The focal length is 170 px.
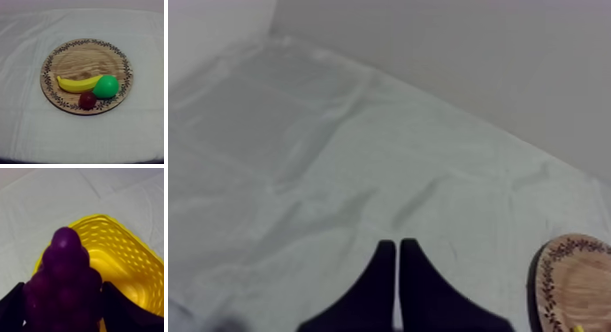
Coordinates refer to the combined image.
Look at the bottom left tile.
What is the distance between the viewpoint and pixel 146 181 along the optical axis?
428mm

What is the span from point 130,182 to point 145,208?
0.299 feet

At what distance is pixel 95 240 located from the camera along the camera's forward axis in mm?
350

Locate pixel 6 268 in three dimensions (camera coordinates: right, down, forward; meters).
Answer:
(-0.181, 0.044, 0.380)

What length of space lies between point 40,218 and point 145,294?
1.006 feet

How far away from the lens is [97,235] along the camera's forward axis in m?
0.333

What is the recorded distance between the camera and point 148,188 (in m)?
0.420

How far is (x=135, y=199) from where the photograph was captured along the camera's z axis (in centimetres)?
41.1

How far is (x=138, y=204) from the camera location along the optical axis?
0.406 m

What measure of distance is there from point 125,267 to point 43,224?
0.721ft

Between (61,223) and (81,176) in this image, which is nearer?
(61,223)

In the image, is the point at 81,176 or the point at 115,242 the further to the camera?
the point at 81,176

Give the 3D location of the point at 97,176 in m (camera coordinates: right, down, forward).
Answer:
(0.046, -0.205, 0.445)

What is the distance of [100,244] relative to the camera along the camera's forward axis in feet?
1.183

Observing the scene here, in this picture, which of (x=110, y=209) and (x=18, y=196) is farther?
(x=18, y=196)

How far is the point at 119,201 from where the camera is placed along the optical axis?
41.2 cm

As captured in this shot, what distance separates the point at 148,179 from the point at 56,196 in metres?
0.265
